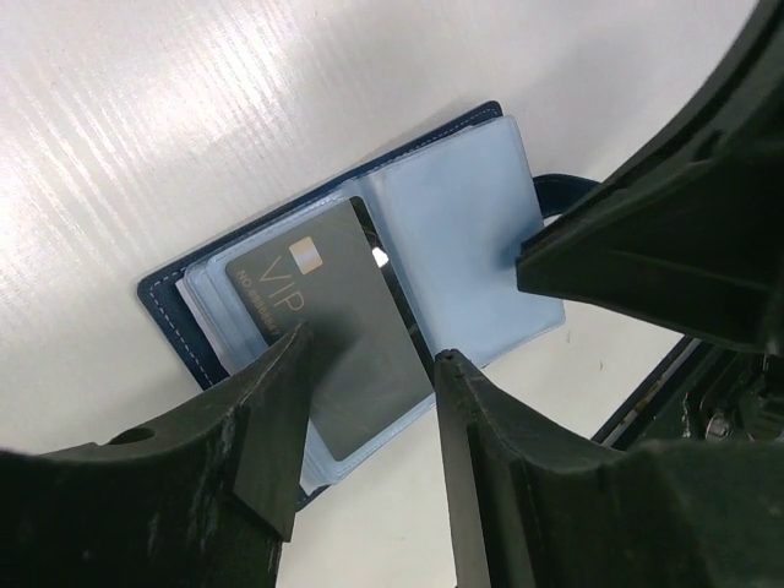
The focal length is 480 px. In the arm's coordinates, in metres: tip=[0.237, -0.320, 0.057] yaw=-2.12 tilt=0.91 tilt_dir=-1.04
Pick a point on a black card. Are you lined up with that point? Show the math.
Black card: at (316, 275)
Where the gripper would land, going straight down: (336, 344)
Offset right in the image ≈ -0.008 m
Offset up in the image ≈ 0.026 m
Image right, in the arm's axes = (cos(yaw), sin(yaw)) = (cos(-2.12), sin(-2.12)) = (-0.522, -0.853)
Image up, in the arm's axes = (-sin(yaw), cos(yaw)) = (0.853, -0.522)
Move = offset right · image right + offset up · image up = -0.008 · (-0.522, -0.853) + 0.026 · (0.853, -0.522) = (0.026, -0.007) m
Goal = tip + move = (0.237, -0.320) + (0.026, -0.007) = (0.263, -0.327) m
Distance to move = √(0.026² + (-0.007)²) = 0.027 m
Lined up (within 0.02 m)? 0.027 ≥ 0.02, so no
